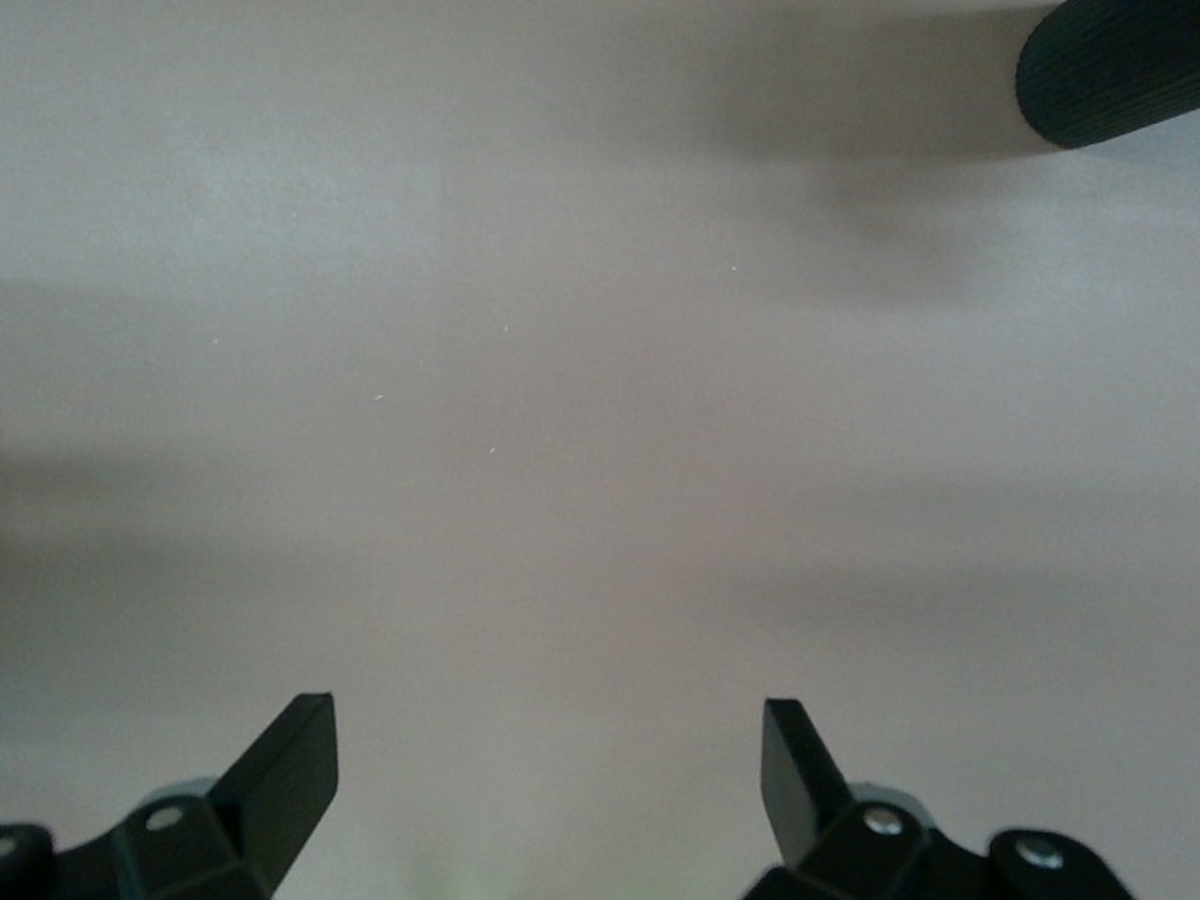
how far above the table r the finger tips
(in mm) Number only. 403
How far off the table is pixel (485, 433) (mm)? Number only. 0
